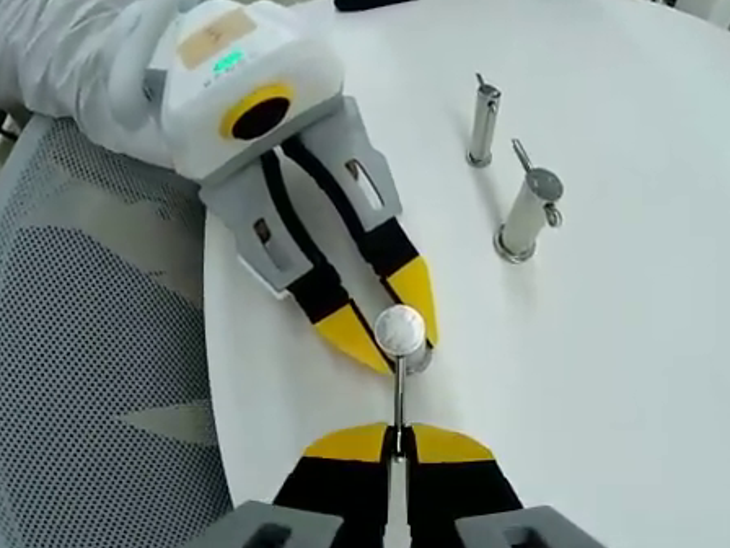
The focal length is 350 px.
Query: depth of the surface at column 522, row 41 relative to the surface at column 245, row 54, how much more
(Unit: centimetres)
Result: 19.4
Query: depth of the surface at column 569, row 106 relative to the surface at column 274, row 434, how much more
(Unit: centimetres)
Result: 5.4
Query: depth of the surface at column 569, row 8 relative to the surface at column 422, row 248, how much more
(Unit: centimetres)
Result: 9.6
